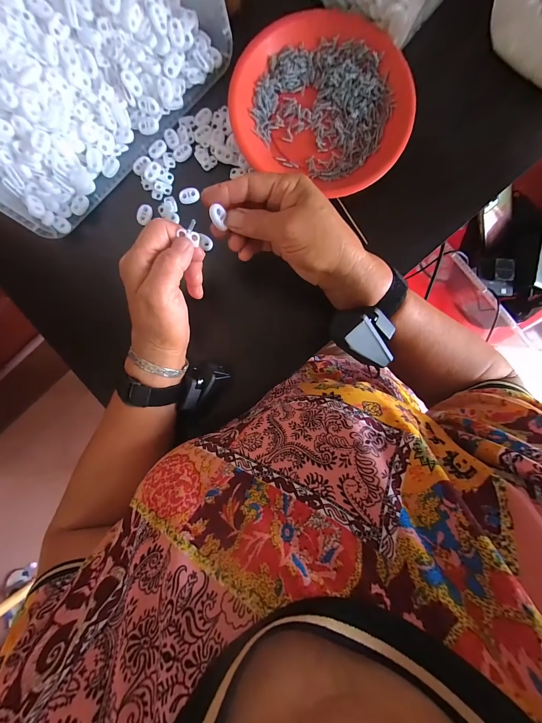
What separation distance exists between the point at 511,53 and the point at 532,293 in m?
0.421

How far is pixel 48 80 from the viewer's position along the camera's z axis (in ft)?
0.931

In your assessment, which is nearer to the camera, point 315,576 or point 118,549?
point 315,576

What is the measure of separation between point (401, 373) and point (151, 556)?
11.15 inches

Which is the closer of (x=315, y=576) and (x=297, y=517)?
(x=315, y=576)

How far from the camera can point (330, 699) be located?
0.121 m

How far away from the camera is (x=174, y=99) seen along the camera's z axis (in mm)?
313

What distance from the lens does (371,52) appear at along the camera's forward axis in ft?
1.014

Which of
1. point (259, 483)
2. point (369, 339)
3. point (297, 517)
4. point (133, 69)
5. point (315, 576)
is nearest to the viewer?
point (315, 576)

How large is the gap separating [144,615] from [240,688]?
0.063m

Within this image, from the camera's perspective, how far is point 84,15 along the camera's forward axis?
280 millimetres

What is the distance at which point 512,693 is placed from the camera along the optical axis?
10.8 centimetres

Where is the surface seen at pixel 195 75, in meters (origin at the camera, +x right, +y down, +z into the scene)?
(-0.083, -0.313, 0.314)

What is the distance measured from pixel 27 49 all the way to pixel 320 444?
1.496 feet

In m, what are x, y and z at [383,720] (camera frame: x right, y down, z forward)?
(0.044, 0.142, 0.113)

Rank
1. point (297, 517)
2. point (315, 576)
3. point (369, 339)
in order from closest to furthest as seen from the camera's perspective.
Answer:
point (315, 576), point (297, 517), point (369, 339)

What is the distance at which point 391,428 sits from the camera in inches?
8.21

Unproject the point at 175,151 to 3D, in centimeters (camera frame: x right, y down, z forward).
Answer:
(-11.0, -24.0, 32.8)

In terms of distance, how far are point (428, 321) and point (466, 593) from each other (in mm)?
207

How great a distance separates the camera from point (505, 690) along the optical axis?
0.356 ft

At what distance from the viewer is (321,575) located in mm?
153

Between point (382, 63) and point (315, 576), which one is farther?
point (382, 63)

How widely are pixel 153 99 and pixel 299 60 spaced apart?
0.167 m
